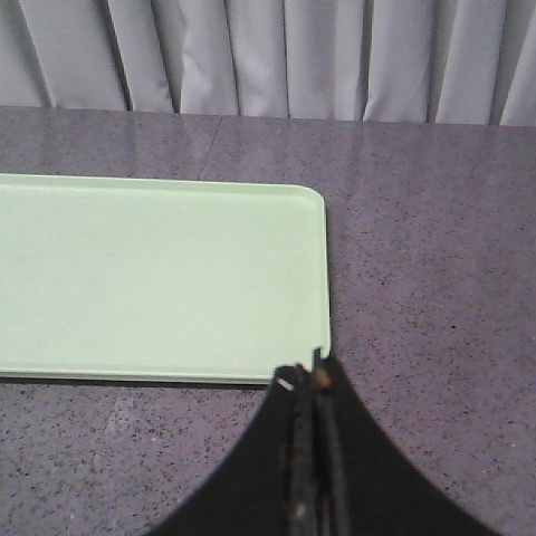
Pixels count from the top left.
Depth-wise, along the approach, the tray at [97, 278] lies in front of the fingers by 31.6 cm.
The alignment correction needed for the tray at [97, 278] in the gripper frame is 17.0 cm to the left and 10.5 cm down.
